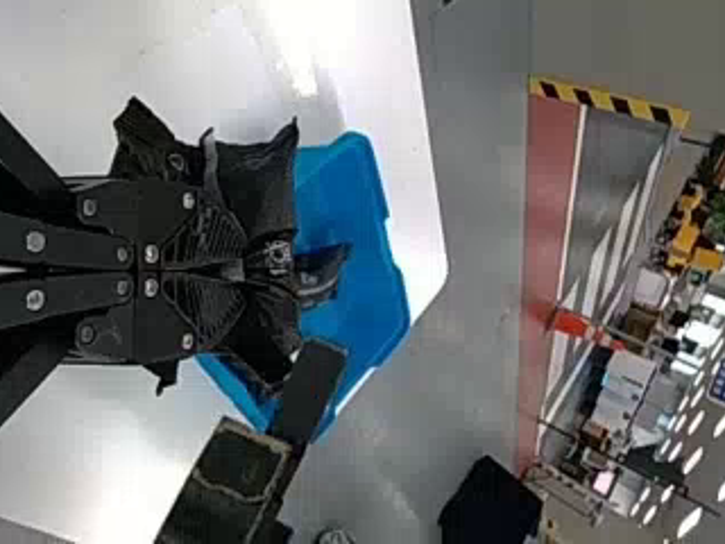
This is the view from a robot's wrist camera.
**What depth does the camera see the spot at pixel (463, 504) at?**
411 cm

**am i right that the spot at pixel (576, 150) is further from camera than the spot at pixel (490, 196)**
Yes

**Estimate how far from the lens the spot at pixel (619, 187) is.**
491 cm

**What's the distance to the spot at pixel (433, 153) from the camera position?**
216 cm

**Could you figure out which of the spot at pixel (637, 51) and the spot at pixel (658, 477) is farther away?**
The spot at pixel (658, 477)

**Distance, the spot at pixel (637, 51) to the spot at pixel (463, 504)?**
362 cm

